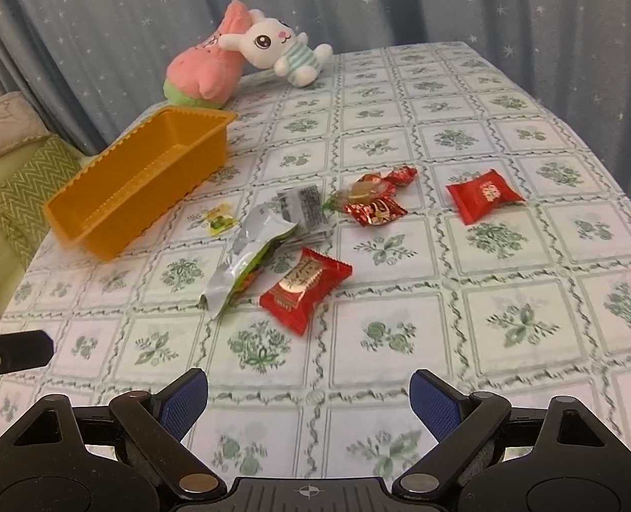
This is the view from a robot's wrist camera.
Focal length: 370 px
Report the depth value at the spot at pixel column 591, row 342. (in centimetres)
roughly 21.2 centimetres
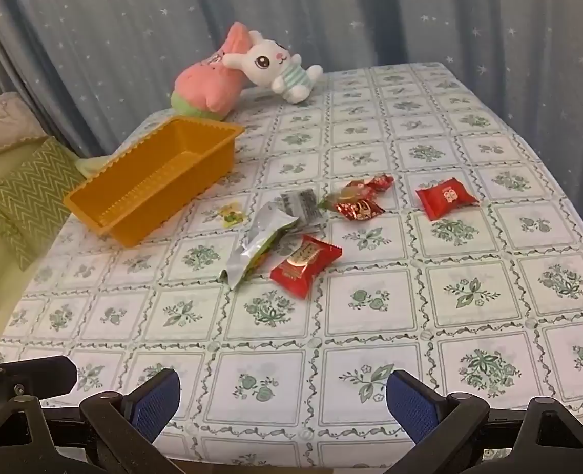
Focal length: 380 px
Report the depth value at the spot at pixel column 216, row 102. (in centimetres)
roughly 69.1 centimetres
